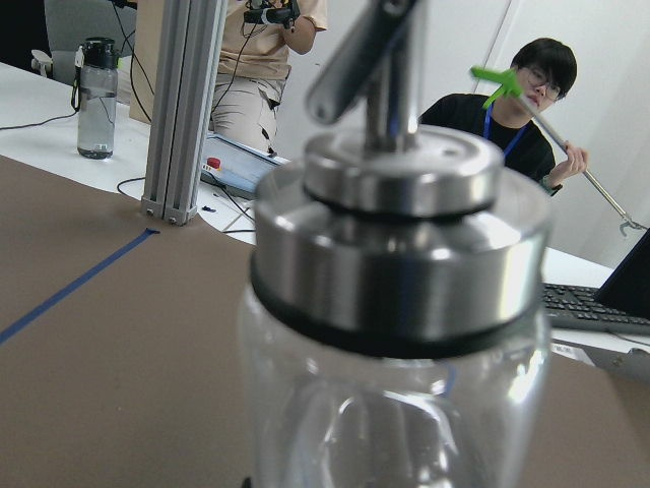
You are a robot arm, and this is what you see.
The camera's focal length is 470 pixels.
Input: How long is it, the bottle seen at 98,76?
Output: roughly 0.238 m
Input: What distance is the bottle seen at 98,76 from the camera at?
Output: roughly 0.914 m
